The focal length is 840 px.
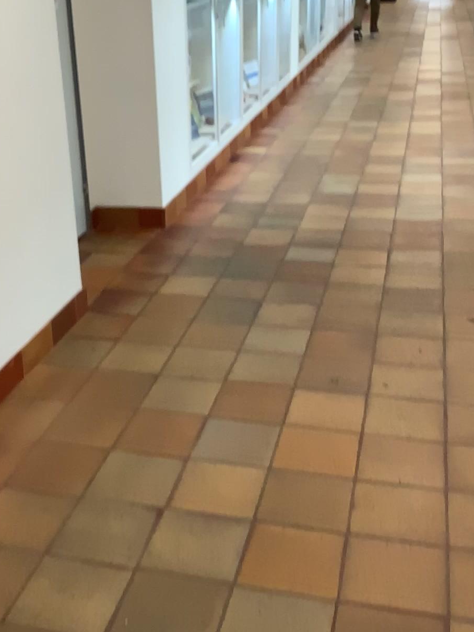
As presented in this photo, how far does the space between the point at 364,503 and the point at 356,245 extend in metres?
2.12

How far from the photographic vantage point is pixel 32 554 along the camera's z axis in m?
2.21

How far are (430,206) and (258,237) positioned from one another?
3.56 ft

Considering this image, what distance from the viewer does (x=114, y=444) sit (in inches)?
105

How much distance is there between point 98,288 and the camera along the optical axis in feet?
12.6

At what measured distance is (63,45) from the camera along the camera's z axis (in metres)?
3.69

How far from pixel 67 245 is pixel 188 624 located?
1.93 m

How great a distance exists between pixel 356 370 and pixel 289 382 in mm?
258

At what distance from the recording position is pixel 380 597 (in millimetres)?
2074

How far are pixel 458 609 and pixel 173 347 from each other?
5.20 feet

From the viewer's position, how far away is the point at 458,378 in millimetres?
3032

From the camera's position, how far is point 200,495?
2438 millimetres

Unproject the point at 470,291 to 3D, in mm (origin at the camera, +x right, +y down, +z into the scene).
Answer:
(1010, -106, 3710)

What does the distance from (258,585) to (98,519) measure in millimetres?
503

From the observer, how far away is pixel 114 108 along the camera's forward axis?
4.48 metres

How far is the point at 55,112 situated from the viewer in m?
3.32

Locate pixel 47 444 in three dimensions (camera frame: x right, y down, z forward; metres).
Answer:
(-0.61, 0.41, 2.68)

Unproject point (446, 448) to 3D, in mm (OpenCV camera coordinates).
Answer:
(636, 401, 2635)
